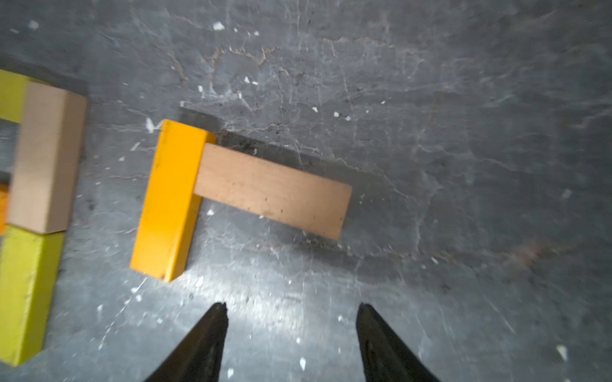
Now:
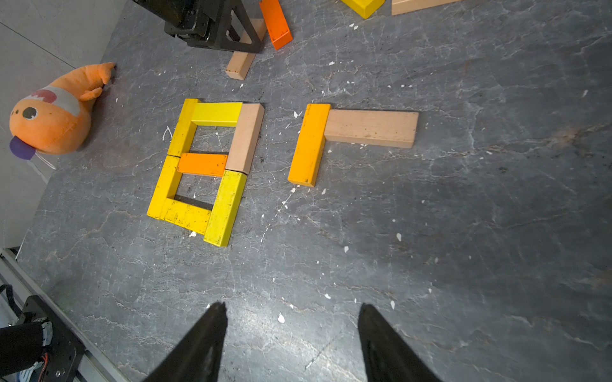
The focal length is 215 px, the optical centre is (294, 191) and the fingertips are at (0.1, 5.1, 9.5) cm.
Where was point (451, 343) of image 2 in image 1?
out of view
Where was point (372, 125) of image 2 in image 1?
[276, 194]
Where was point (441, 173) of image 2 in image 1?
[369, 279]
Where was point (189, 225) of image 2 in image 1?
out of view
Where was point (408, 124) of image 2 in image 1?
[333, 207]
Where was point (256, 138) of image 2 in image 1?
[73, 162]
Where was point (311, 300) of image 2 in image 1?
out of view
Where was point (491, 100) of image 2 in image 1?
[455, 177]
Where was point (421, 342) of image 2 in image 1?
out of view
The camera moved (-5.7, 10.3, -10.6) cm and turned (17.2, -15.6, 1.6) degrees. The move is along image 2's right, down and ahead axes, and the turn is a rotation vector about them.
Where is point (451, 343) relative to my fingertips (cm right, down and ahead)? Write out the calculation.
In image 1: out of view, so can't triangulate
Depth by eye ≈ 17.4 cm
Right of the camera ≈ 12.8 cm
Down from the camera ≈ 11.5 cm
Offset = (right, down, depth) - fingertips = (12.8, 11.5, 17.4) - (0.1, 5.1, 9.5) = (12.7, 6.4, 7.9) cm
Between the fingers? no
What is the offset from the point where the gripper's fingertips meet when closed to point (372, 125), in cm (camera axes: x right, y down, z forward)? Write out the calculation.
In image 1: (276, 194)
Lens distortion: small
Corrected for the turn = (276, 194) rotated by (-17.2, 15.6, -1.6) degrees = (337, 262)
Parallax in y = 262 - 125 = 137 px
Pixels from centre = 262 - 191 = 71 px
Depth = (focal length · move down - pixels from centre · move ahead) / parallax = (215 · 10.3 - 71 · (-10.6)) / 137 = (2214.5 - (-752.6)) / 137 = 2967.1 / 137 = 21.7 cm
Right of the camera ≈ 7.8 cm
Down from the camera ≈ -6.2 cm
Offset = (right, down, depth) - fingertips = (7.8, -6.2, 21.7) - (0.1, 5.1, 9.5) = (7.7, -11.3, 12.2) cm
Between the fingers? no
